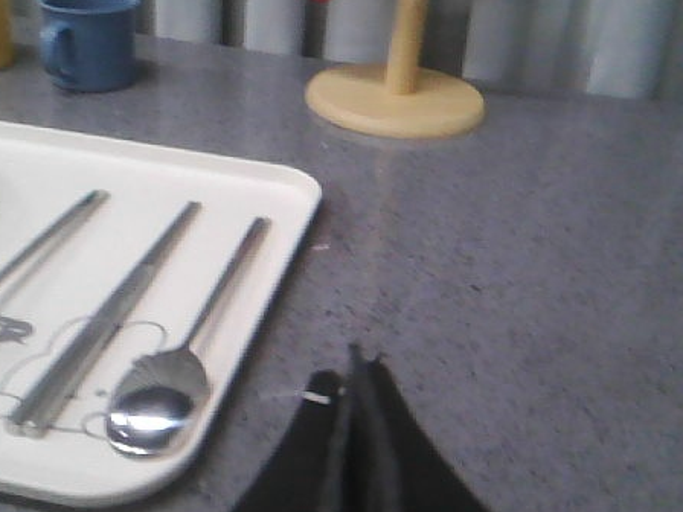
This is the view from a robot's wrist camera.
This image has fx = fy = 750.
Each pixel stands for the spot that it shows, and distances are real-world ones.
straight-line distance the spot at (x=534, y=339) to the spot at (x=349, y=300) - 3.6 in
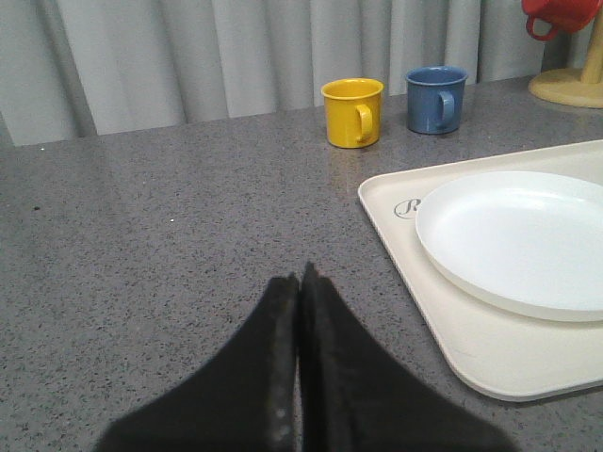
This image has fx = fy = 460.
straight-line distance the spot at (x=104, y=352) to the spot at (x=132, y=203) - 8.7 in
